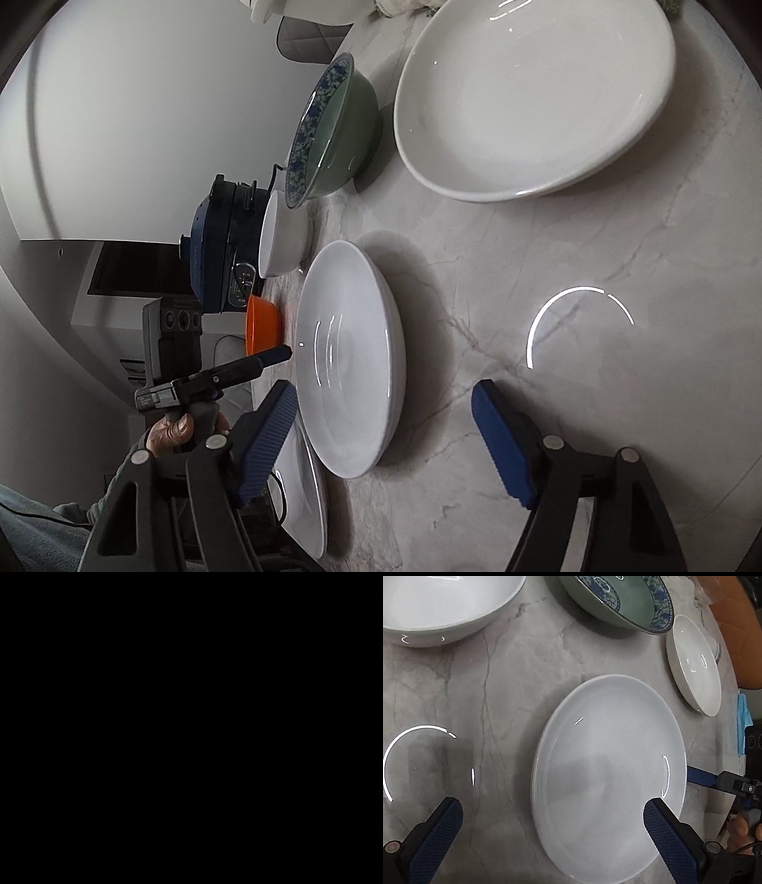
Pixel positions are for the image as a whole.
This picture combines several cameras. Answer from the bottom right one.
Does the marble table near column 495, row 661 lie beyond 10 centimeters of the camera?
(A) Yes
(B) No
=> A
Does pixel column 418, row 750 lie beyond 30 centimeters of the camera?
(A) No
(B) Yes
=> A
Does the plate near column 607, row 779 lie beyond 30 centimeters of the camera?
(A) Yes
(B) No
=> B
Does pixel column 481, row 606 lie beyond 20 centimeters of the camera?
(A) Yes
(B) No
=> B
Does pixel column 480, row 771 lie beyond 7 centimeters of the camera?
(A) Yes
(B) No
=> A
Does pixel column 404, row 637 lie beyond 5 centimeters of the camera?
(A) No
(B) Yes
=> B
